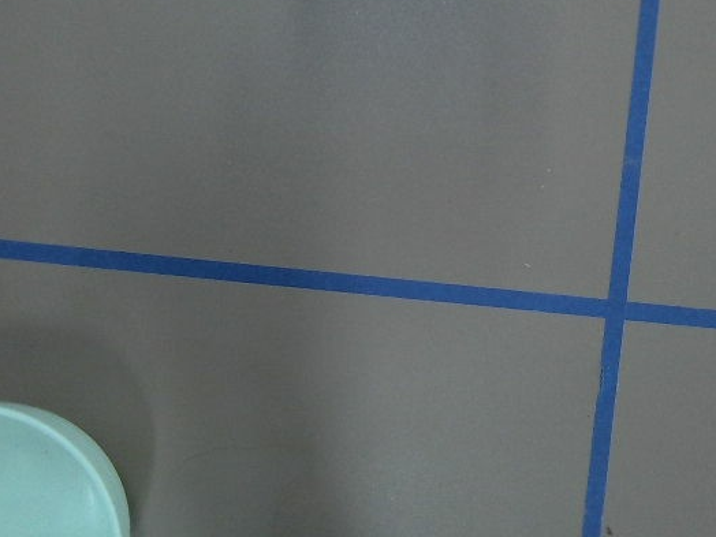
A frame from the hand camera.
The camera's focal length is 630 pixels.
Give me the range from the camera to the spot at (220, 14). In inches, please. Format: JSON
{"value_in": 13.0}
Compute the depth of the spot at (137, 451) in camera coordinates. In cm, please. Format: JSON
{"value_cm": 34.1}
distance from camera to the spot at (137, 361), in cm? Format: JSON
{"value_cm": 33.9}
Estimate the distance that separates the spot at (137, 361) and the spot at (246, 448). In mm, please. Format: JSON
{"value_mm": 75}
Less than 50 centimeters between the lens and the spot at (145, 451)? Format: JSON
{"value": true}
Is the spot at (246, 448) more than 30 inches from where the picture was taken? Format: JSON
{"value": false}
